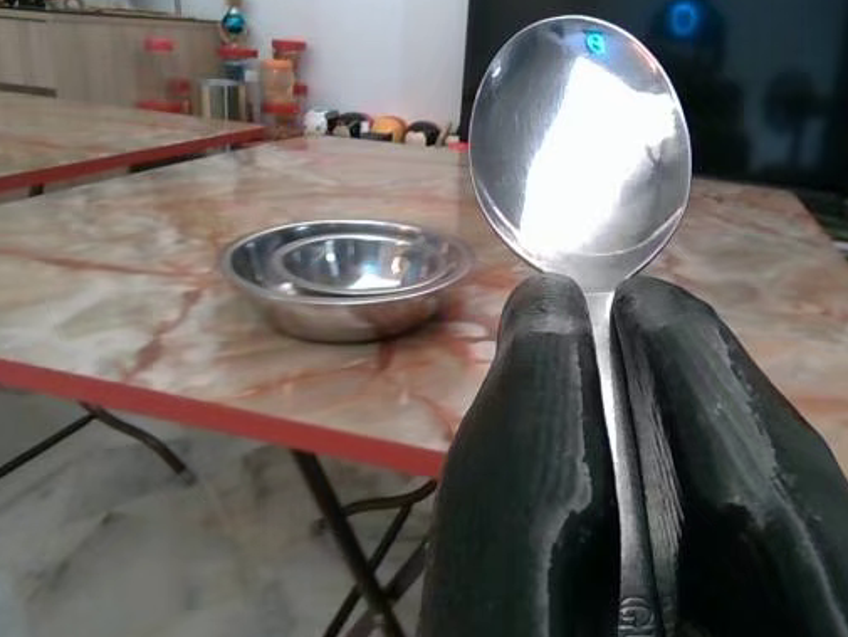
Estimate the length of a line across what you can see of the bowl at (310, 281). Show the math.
Physical span ≈ 14.5 cm
Edges: (230, 281), (455, 281)
Apparent span = 455 - 230 = 225 px
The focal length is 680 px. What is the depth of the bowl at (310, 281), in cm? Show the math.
Distance = focal length · physical span / apparent span = 680 · 14.5 / 225 = 43.8 cm
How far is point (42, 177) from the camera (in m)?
0.895
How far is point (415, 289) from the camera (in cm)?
44.9
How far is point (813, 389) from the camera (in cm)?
45.8
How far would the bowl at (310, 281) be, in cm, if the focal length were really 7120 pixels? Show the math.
Distance = focal length · physical span / apparent span = 7120 · 14.5 / 225 = 458.8 cm
